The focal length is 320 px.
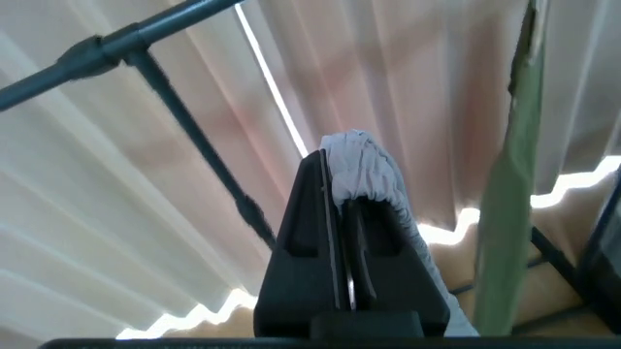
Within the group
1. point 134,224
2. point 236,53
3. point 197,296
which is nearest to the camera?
point 236,53

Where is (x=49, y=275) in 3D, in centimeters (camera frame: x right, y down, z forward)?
(-74.4, 29.2, 89.7)

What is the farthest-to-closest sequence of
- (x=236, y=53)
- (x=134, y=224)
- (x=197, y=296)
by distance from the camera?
1. (x=197, y=296)
2. (x=134, y=224)
3. (x=236, y=53)

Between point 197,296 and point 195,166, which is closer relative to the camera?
point 195,166

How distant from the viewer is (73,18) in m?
0.48

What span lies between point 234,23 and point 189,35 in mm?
78

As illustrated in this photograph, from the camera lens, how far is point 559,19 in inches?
24.88

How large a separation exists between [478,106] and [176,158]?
71.3cm

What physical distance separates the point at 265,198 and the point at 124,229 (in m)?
0.38

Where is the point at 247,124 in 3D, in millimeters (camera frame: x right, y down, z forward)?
(-125, -103, 653)

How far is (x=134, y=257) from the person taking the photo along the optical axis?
895 millimetres

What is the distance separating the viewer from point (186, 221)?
0.83 meters

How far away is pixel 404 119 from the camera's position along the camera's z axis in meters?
0.73

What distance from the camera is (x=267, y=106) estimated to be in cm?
63.3

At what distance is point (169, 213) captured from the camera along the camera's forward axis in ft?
2.64

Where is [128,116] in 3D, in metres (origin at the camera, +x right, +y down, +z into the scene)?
(-0.348, -0.111, 0.607)

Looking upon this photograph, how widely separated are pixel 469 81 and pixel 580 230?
0.72 meters

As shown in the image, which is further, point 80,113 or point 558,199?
point 558,199

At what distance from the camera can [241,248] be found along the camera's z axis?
941 mm

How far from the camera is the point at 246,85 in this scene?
59.8 centimetres

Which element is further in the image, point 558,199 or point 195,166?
point 558,199

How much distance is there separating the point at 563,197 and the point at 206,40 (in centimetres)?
123.2

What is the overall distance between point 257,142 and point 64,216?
514mm
